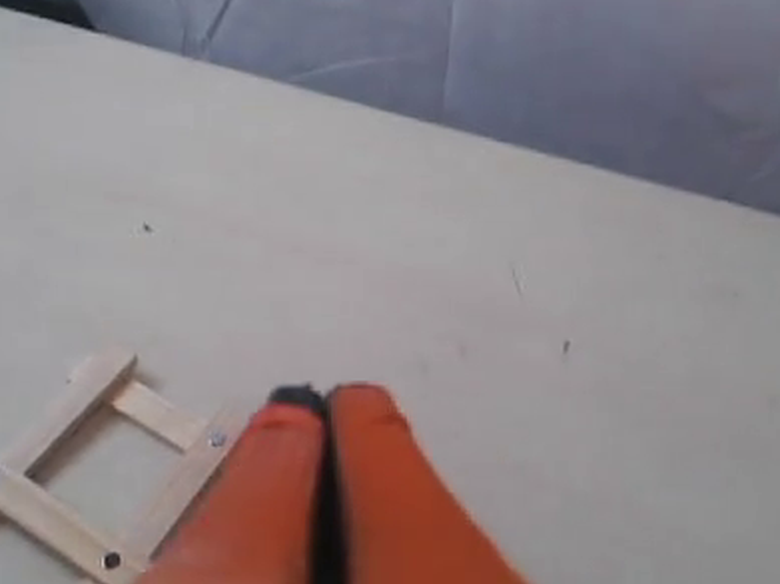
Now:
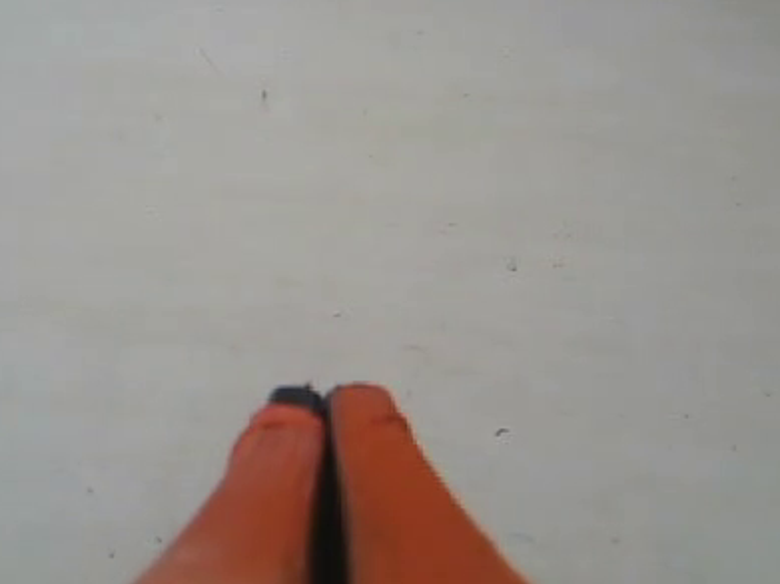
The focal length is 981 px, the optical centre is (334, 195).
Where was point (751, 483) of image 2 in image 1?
out of view
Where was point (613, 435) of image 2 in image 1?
out of view
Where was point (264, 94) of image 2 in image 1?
[566, 345]
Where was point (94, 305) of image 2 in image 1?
hidden
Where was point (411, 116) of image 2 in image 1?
[713, 416]
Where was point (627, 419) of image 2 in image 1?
out of view
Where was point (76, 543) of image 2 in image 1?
out of view
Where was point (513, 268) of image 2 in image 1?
out of view
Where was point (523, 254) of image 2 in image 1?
out of view
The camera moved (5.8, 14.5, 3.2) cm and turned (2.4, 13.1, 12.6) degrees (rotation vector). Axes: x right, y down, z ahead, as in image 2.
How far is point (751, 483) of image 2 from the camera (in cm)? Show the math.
Match in image 1: out of view, so can't triangulate
Depth ≈ 32.0 cm
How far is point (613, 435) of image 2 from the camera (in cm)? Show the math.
Match in image 1: out of view, so can't triangulate
Depth ≈ 33.6 cm
